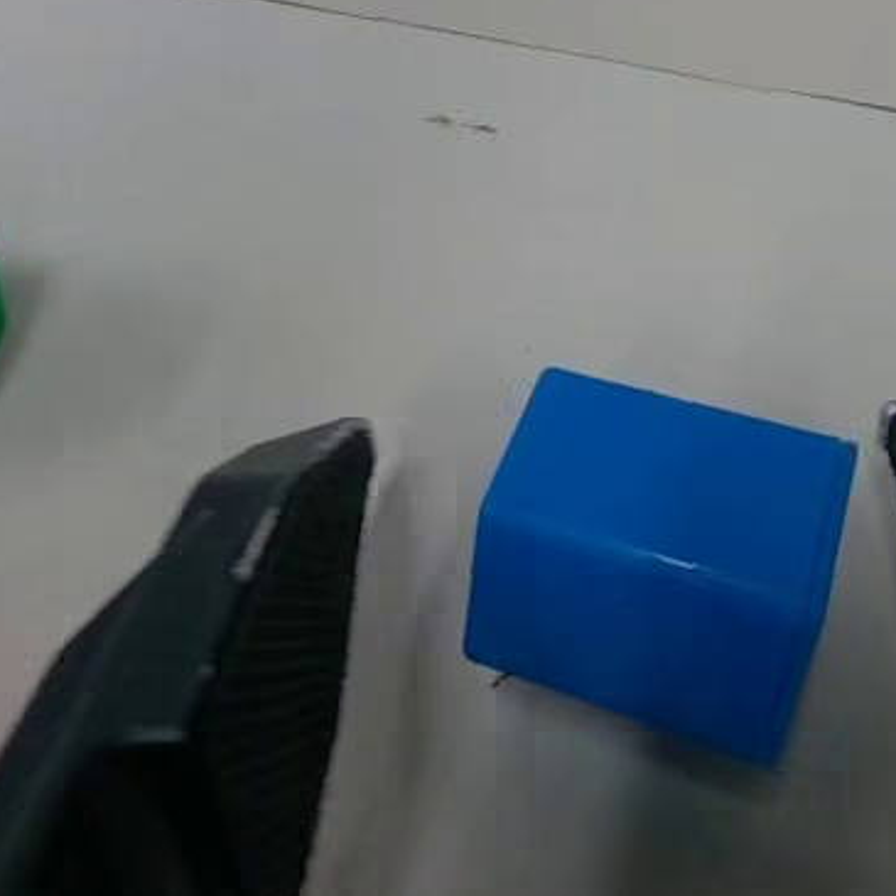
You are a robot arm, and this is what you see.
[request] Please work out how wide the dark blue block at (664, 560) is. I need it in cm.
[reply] 3.0 cm
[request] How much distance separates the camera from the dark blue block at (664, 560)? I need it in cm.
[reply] 8.0 cm
